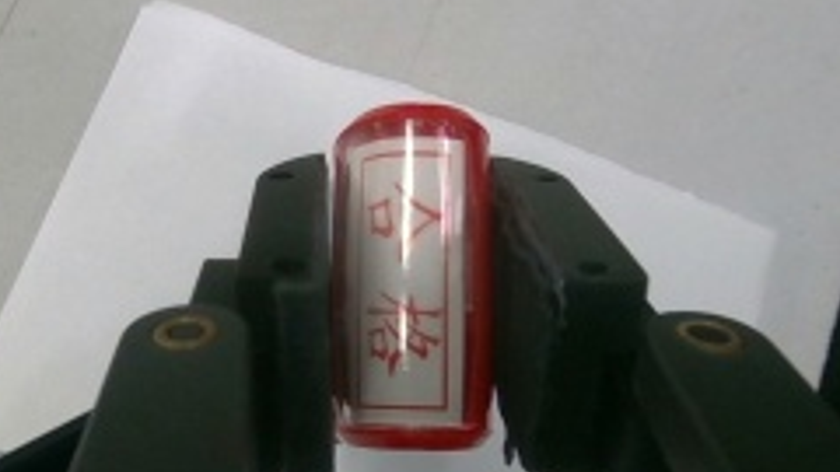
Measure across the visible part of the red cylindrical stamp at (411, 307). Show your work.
Physical size ≈ 4.7 cm
Edge pixels: (411, 103), (411, 449)
Size in the image = 449 - 103 = 346 px
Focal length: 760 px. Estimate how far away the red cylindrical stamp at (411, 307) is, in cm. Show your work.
Distance = focal length * physical size / size in the image = 760 * 4.7 / 346 = 10.3 cm
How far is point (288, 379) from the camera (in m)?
0.09
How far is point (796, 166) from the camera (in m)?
0.17
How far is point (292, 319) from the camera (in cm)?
8.4
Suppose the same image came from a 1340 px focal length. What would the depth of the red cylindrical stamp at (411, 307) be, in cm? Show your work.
Distance = focal length * physical size / size in the image = 1340 * 4.7 / 346 = 18.2 cm
